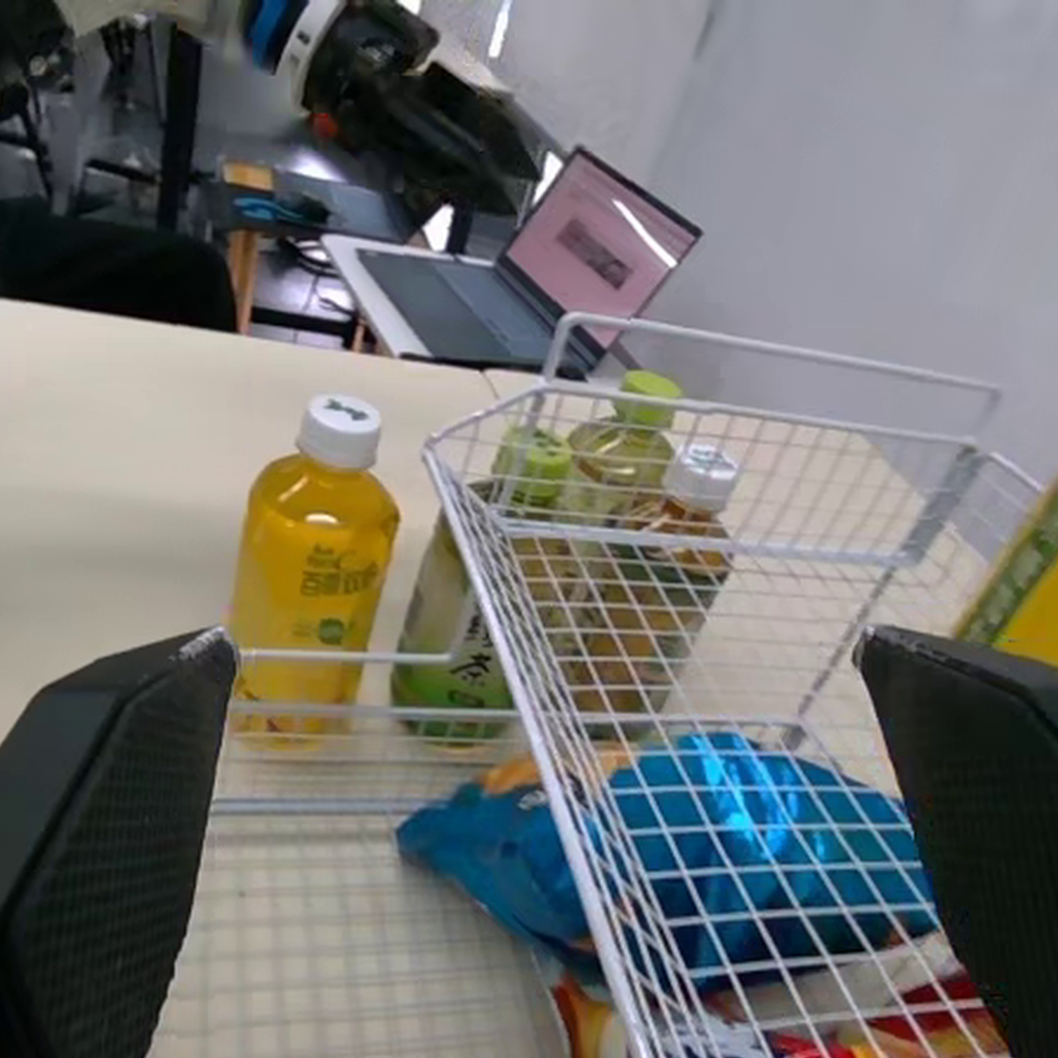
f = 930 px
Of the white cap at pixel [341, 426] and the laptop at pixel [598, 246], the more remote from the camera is the laptop.
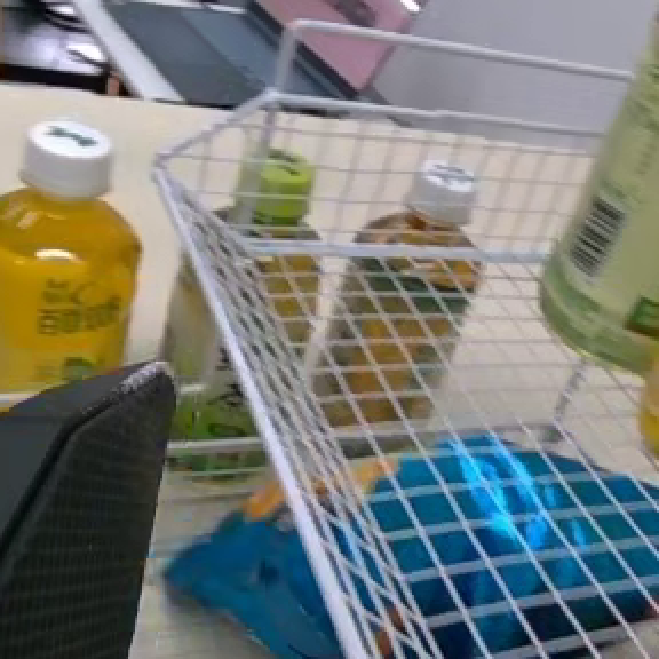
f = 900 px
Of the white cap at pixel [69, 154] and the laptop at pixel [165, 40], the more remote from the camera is the laptop.
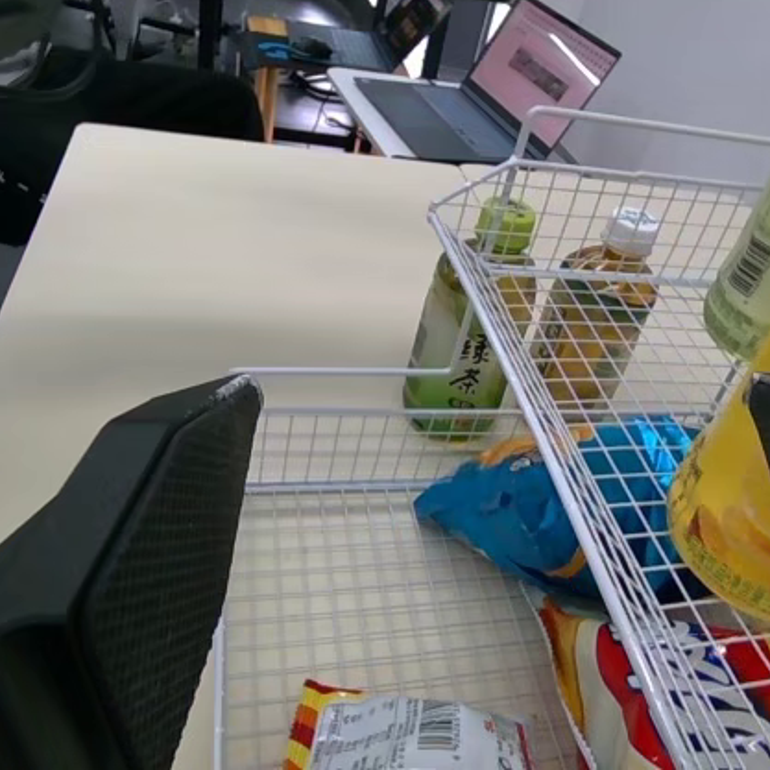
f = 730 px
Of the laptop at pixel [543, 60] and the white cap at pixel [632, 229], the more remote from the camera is the laptop.
